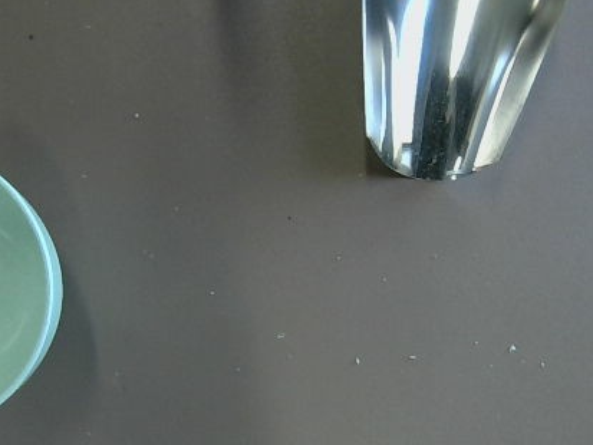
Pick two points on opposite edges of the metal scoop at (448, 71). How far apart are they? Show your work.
True size ≈ 8.6 cm
Edge pixels: (362, 71), (539, 71)
Size in pixels = 539 - 362 = 177 px
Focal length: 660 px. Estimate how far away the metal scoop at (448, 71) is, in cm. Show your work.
Distance from the camera = focal length · true size / size in pixels = 660 · 8.6 / 177 = 32.1 cm
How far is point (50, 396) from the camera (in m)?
0.36
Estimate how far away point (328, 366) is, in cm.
35.3
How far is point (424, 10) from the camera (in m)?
0.32
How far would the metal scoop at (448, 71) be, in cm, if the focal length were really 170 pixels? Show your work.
Distance from the camera = focal length · true size / size in pixels = 170 · 8.6 / 177 = 8.3 cm
